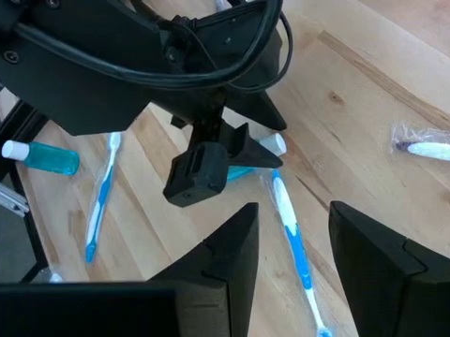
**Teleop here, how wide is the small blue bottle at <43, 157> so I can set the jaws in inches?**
1.4 inches

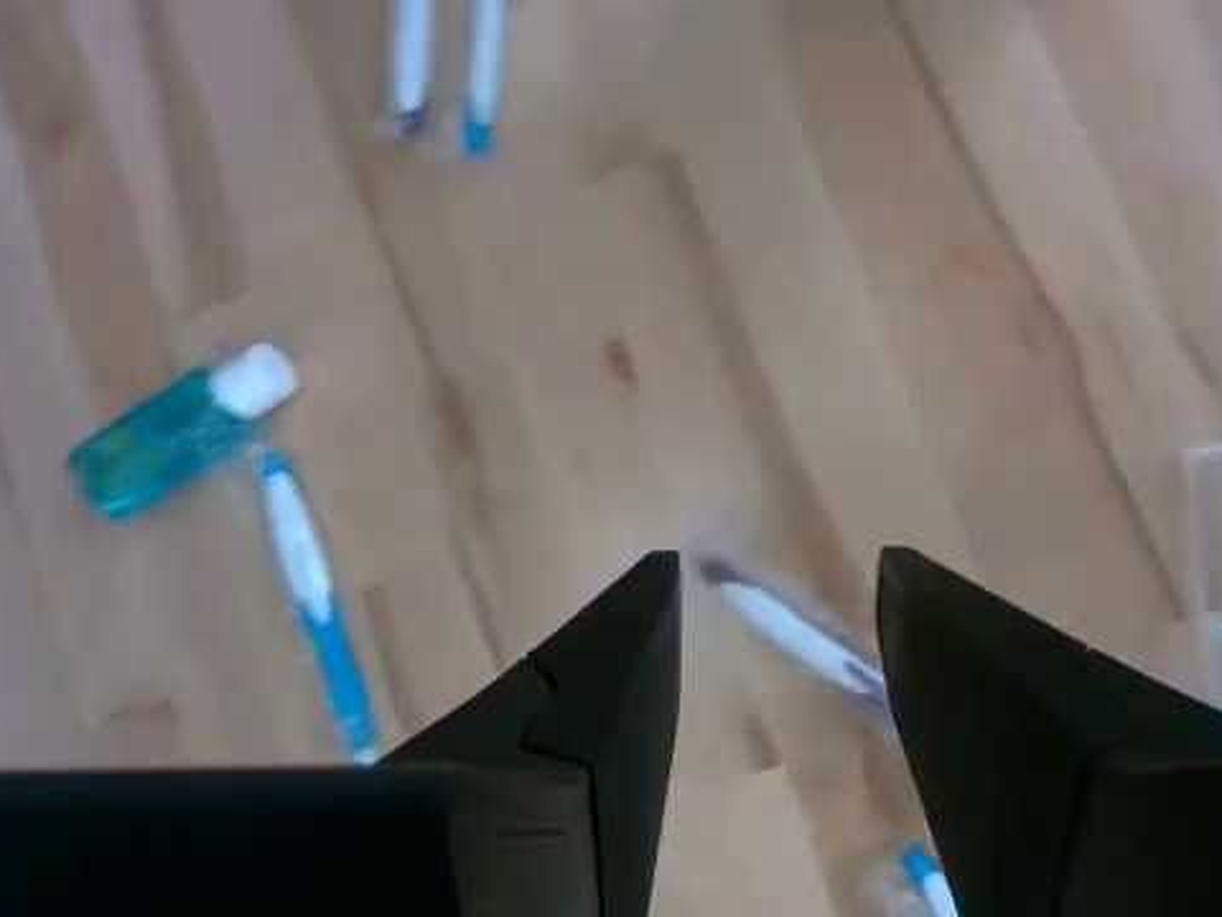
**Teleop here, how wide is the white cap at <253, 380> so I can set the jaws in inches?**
1.1 inches

